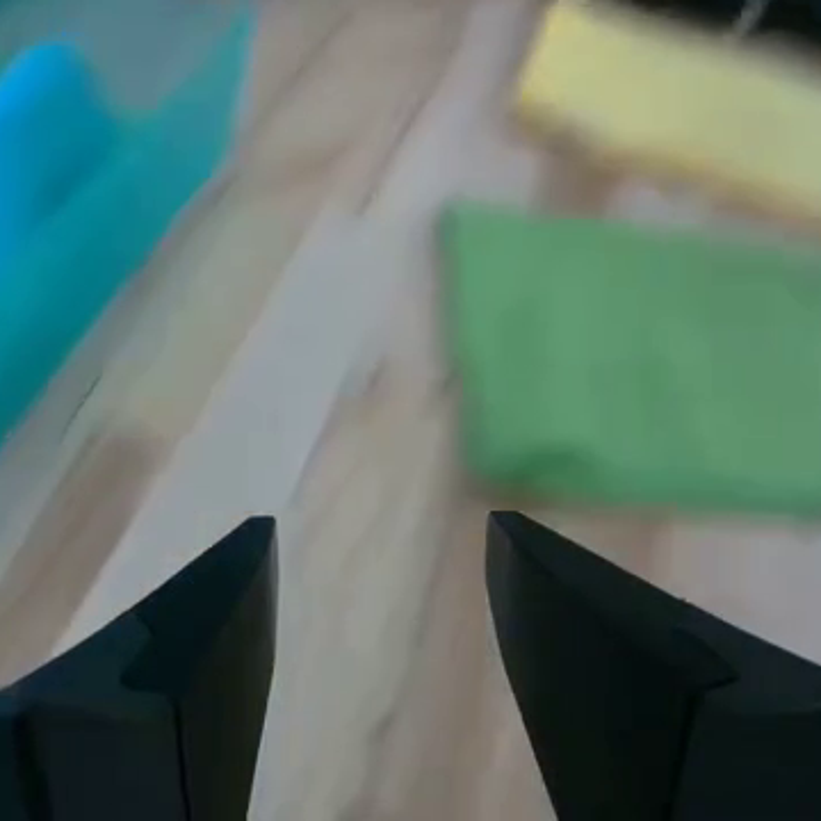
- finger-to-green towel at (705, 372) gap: 25.0 centimetres
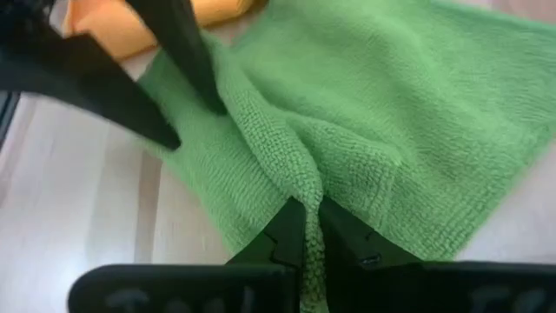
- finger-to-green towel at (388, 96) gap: 6.7 centimetres
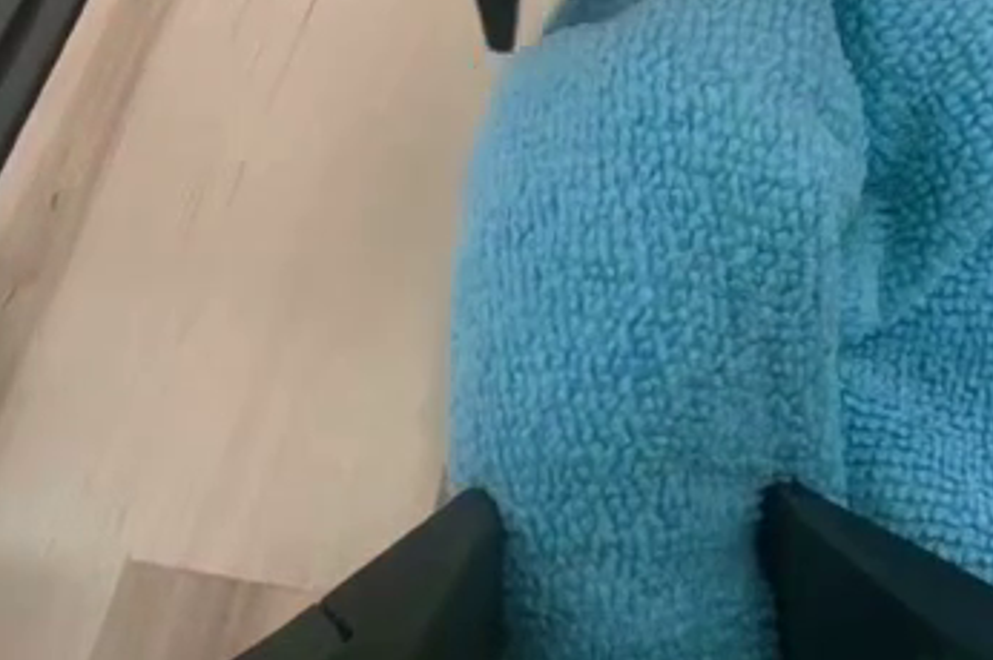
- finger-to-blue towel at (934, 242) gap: 5.3 centimetres
